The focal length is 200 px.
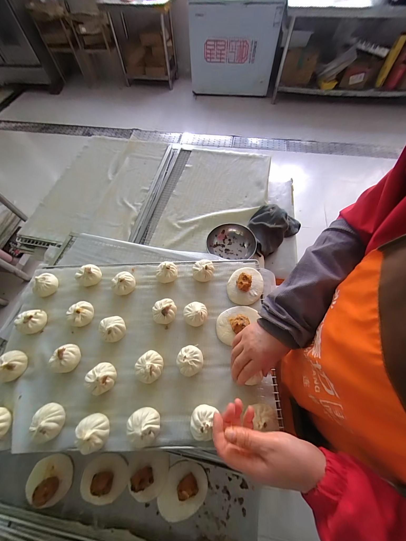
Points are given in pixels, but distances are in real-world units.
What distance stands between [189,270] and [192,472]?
0.457m

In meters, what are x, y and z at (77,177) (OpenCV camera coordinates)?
(-0.509, -0.375, 0.824)

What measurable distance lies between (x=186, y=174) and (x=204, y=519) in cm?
100.1

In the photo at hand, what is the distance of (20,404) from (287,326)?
1.765 ft

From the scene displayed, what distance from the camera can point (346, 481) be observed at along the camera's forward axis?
0.218 metres

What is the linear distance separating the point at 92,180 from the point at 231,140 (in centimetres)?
194.2

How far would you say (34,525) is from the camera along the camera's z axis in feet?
1.324

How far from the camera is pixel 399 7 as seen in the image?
154.1 cm

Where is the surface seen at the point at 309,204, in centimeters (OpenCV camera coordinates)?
(104.7, -65.3, 200.7)

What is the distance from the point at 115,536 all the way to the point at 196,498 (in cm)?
16.9

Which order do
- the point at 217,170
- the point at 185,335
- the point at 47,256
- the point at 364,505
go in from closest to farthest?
the point at 364,505 < the point at 185,335 < the point at 47,256 < the point at 217,170

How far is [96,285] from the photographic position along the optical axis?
0.525 m

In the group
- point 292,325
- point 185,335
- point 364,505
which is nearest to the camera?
point 364,505

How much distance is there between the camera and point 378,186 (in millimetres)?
298

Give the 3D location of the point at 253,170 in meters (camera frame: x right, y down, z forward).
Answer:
(0.204, -0.403, 0.821)

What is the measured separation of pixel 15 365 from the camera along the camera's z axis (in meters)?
0.418

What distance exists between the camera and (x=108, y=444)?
0.379 metres

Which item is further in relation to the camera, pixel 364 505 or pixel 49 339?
pixel 49 339

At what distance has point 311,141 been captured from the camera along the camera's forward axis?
212.7 centimetres

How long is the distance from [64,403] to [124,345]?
0.494 ft

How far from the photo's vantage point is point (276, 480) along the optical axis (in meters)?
0.234

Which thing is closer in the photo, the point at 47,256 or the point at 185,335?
the point at 185,335
